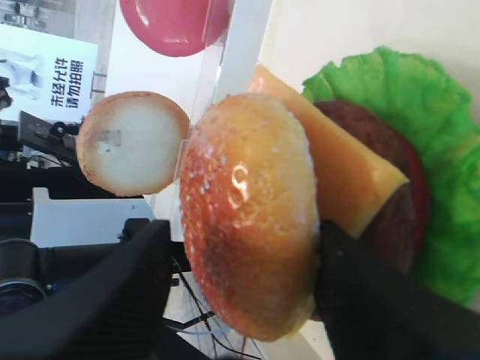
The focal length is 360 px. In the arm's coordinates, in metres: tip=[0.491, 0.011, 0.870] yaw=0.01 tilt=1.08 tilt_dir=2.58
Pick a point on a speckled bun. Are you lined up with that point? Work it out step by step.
Speckled bun: at (250, 214)
Where the gripper would land if it went straight down: (240, 243)
Gap right in the image: about 0.021 m
Gap up in the image: about 0.011 m
Image right, in the arm's axes = (cos(yaw), sin(yaw)) = (cos(0.01), sin(0.01)) = (1.000, 0.010)
Image up, in the arm's axes = (-sin(yaw), cos(yaw)) = (-0.010, 1.000)
Move = gap right * image right + gap up * image up = 0.021 * (1.000, 0.010) + 0.011 * (-0.010, 1.000) = (0.021, 0.011) m
Goal = tip + move = (0.491, 0.011) + (0.021, 0.011) = (0.512, 0.022) m
Length of the move = sqrt(0.021^2 + 0.011^2) = 0.024 m
Lined up (within 0.02 m)? 0.024 >= 0.02, so no
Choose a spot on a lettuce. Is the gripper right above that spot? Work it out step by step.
Lettuce: at (407, 88)
Where the gripper would land if it went straight down: (240, 243)
Gap right in the image: about 0.026 m
Gap up in the image: about 0.058 m
Image right, in the arm's axes = (cos(yaw), sin(yaw)) = (cos(0.01), sin(0.01)) = (1.000, 0.010)
Image up, in the arm's axes = (-sin(yaw), cos(yaw)) = (-0.010, 1.000)
Move = gap right * image right + gap up * image up = 0.026 * (1.000, 0.010) + 0.058 * (-0.010, 1.000) = (0.025, 0.058) m
Goal = tip + move = (0.491, 0.011) + (0.025, 0.058) = (0.516, 0.069) m
Length of the move = sqrt(0.025^2 + 0.058^2) = 0.063 m
Lined up (within 0.02 m)? 0.063 >= 0.02, so no
